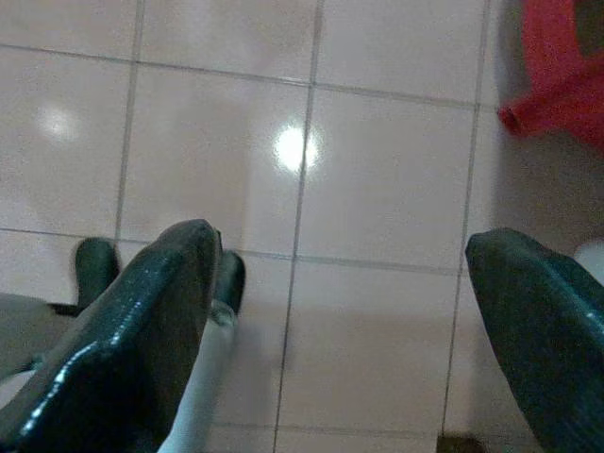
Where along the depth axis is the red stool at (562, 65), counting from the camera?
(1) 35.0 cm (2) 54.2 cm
2
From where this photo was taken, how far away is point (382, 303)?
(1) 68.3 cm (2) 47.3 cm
1
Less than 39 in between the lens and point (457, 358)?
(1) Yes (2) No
1
